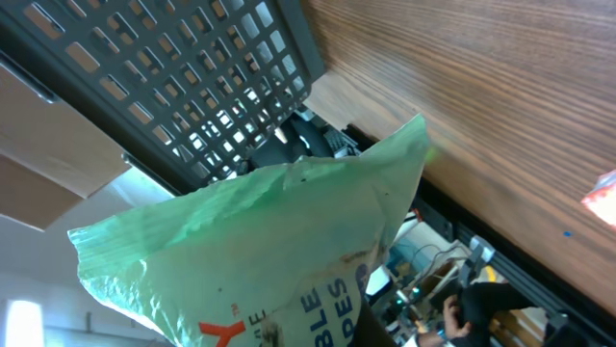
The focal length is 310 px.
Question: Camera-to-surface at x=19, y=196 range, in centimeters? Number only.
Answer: 73.3

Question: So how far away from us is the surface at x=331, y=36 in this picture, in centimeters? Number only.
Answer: 37.7

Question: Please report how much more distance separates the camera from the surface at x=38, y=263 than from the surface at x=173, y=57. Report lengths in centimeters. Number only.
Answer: 199.7

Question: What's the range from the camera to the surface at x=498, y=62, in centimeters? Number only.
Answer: 20.6

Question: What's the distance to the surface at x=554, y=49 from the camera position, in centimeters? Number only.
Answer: 17.0

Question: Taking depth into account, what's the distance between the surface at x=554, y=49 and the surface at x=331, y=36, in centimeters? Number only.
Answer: 25.2

